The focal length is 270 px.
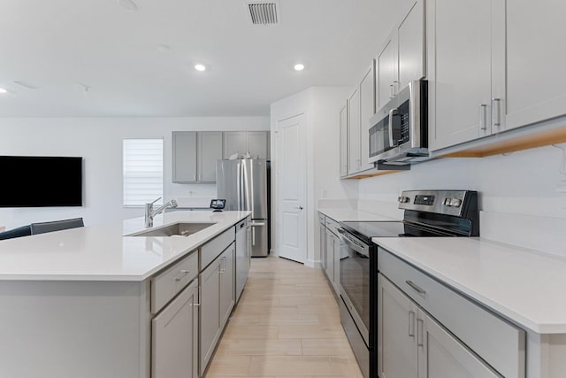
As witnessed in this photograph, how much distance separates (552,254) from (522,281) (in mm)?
477

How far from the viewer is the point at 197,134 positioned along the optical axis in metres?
5.52

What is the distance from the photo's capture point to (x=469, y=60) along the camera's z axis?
117cm

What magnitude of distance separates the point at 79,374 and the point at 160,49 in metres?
3.09

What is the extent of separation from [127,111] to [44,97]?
125cm

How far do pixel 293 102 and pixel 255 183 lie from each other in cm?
154

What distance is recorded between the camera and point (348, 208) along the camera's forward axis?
13.6 feet

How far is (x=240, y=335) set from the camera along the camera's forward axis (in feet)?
7.10

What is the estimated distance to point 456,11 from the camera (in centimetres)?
125

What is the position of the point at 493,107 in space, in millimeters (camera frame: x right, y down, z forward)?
(799, -308, 1025)

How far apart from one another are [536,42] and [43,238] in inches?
95.8

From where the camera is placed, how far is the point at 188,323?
1.33 metres

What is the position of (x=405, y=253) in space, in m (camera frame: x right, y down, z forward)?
(0.51, 0.27, 1.13)

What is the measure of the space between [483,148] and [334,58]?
97.2 inches

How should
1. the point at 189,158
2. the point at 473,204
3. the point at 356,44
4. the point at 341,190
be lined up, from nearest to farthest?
the point at 473,204 < the point at 356,44 < the point at 341,190 < the point at 189,158

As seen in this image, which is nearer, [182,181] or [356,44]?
[356,44]

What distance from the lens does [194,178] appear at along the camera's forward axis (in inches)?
218

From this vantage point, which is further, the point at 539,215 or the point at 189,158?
the point at 189,158

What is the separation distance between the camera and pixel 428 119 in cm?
153

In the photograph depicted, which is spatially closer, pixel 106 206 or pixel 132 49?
pixel 132 49

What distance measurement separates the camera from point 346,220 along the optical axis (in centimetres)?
248

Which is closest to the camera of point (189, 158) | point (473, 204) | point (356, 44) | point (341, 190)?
point (473, 204)

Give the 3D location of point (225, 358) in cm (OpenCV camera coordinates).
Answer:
(-39, 117, 186)
